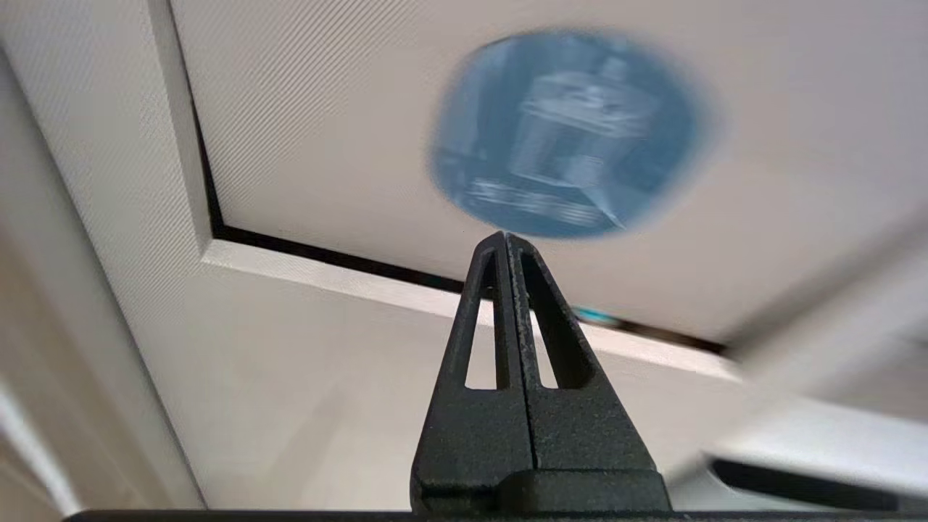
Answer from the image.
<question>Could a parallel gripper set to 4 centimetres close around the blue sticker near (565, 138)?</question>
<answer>no</answer>
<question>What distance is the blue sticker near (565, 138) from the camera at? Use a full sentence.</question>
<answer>From where the picture was taken, the blue sticker near (565, 138) is about 17.2 centimetres away.</answer>
